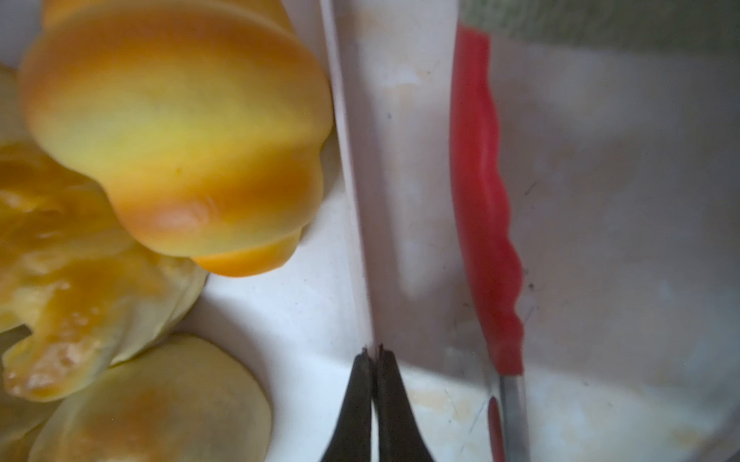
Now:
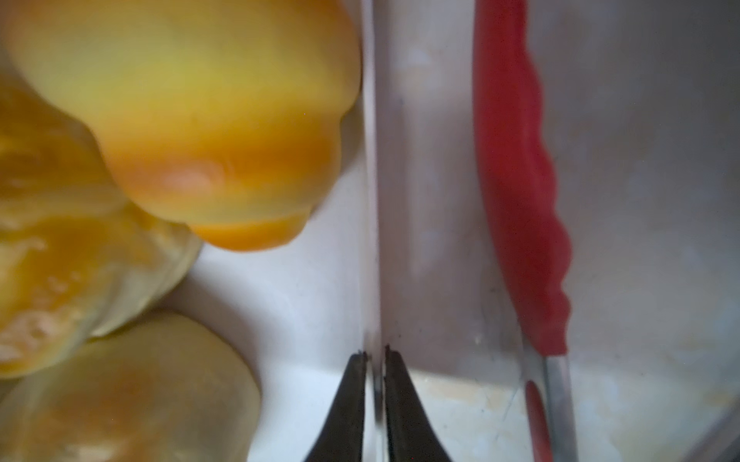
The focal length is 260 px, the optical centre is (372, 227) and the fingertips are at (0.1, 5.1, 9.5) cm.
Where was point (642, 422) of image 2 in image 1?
[608, 451]
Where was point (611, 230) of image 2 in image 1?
[585, 257]
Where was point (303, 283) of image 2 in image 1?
[299, 299]
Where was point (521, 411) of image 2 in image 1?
[485, 427]
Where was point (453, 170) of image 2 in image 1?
[434, 185]
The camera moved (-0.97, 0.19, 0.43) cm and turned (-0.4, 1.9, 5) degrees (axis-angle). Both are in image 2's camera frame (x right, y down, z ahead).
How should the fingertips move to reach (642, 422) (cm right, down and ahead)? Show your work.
In image 1: (608, 451)
Lens distortion: small
Without the rotation = (608, 451) rotated by (0.4, -1.9, -5) degrees = (609, 421)
Disparity in x = 609 − 642 = -33 px
Pixels from centre = 609 − 372 = 237 px
Depth = (focal length × move right − pixels from centre × move ahead) / disparity = (260 × (-0.97) − 237 × 0.43) / (-33) = (-252.2 − 101.91) / (-33) = -354.11 / (-33) = 10.7 cm
Right of the camera ≈ 11.2 cm
Down from the camera ≈ 7.6 cm
Offset = (right, down, depth) − fingertips = (11.2, 7.6, 10.7) − (0.1, 5.1, 9.5) = (11.1, 2.5, 1.2) cm
Between the fingers? no
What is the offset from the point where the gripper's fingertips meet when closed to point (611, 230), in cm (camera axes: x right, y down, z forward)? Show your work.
In image 1: (585, 257)
Lens distortion: small
Without the rotation = (585, 257) rotated by (0.4, -1.9, -5) degrees = (573, 237)
Disparity in x = 573 − 611 = -38 px
Pixels from centre = 573 − 372 = 201 px
Depth = (focal length × move right − pixels from centre × move ahead) / disparity = (260 × (-0.97) − 201 × 0.43) / (-38) = (-252.2 − 86.43) / (-38) = -338.63 / (-38) = 8.9 cm
Right of the camera = (x − centre x) × depth / focal length = (611 − 372) × 8.9 / 260 = 8.2 cm
Down from the camera = (y − centre y) × depth / focal length = (230 − 227) × 8.9 / 260 = 0.1 cm
Offset = (right, down, depth) − fingertips = (8.2, 0.1, 8.9) − (0.1, 5.1, 9.5) = (8.1, -5.0, -0.6) cm
Between the fingers? no
